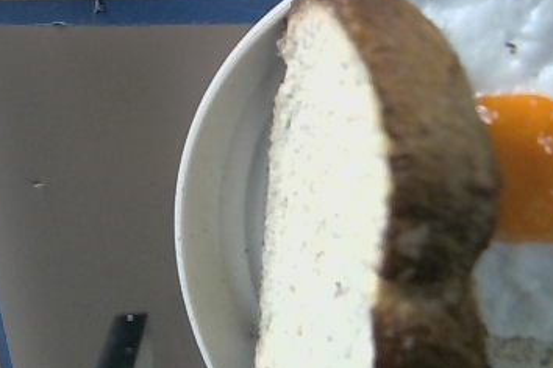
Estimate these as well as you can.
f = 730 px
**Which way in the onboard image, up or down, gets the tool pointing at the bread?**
up

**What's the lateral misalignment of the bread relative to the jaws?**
right 0.9 centimeters

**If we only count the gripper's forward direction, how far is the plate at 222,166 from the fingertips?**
approx. 5.9 centimeters

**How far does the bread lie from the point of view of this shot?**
approx. 9.8 centimeters

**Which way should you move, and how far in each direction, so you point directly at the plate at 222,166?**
left 1.4 centimeters, up 2.8 centimeters

